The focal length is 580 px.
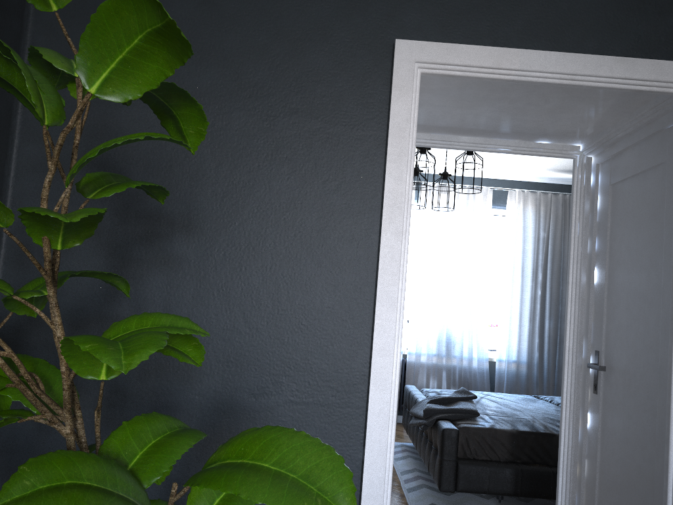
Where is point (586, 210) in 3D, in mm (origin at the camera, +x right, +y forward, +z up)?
(1301, 3031, 269)

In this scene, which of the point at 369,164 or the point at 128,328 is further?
the point at 369,164

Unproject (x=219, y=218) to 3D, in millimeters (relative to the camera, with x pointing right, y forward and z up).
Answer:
(-425, 2112, 156)

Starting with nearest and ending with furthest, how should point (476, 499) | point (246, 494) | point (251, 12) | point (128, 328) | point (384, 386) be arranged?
point (246, 494) < point (128, 328) < point (384, 386) < point (251, 12) < point (476, 499)

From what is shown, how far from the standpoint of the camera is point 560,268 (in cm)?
663

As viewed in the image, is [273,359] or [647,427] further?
[647,427]

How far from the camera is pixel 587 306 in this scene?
297 centimetres

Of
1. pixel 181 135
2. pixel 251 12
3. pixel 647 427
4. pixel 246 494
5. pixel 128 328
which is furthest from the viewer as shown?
pixel 647 427

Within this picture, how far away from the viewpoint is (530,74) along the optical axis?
7.01 feet

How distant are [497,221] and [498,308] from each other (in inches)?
41.7

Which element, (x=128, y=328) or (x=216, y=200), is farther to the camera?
(x=216, y=200)

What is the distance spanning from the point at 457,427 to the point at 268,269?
238 centimetres

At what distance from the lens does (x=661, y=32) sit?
85.5 inches

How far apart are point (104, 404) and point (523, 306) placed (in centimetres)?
541

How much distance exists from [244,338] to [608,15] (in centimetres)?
180

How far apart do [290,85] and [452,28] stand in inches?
25.1

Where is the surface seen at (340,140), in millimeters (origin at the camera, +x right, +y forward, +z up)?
(16, 2136, 445)

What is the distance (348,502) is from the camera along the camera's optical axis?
77 centimetres

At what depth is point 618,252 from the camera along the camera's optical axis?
2743 mm

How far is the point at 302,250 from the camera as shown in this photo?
82.9 inches

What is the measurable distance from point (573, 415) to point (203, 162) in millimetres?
2202

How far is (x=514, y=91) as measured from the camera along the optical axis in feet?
7.90

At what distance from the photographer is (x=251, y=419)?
2.06 metres
